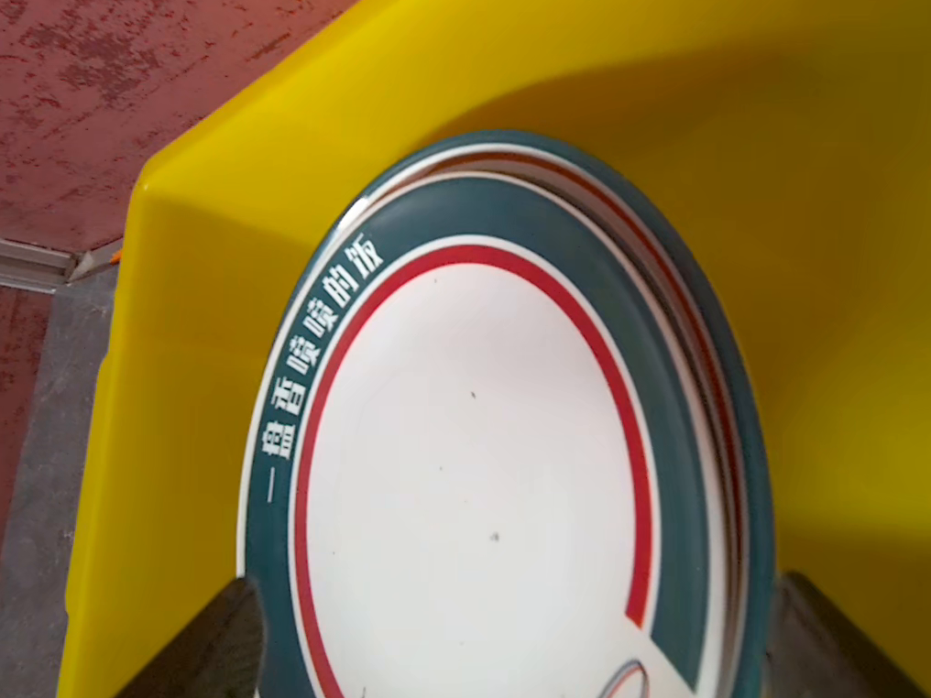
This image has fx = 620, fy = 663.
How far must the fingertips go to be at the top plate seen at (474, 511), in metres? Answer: approximately 0.082 m
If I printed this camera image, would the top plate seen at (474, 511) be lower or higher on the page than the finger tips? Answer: higher
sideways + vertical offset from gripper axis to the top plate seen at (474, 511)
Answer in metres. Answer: left 0.010 m and down 0.048 m
